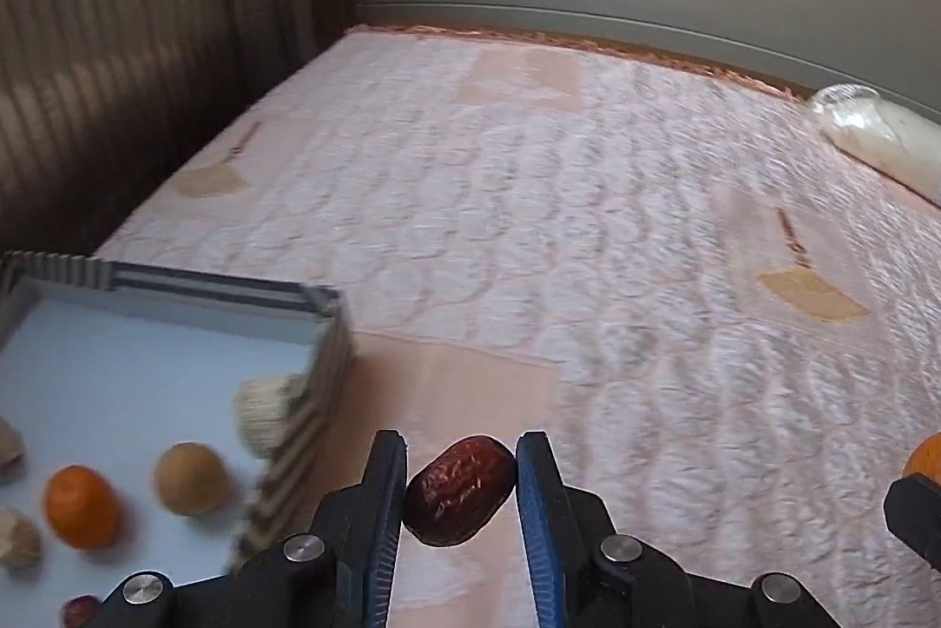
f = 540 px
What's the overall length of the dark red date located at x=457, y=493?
2.8 centimeters
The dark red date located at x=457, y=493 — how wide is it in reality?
1.8 centimeters
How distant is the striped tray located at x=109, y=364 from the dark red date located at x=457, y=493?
20.3 centimeters
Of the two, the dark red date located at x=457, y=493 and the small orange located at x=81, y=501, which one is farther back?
the small orange
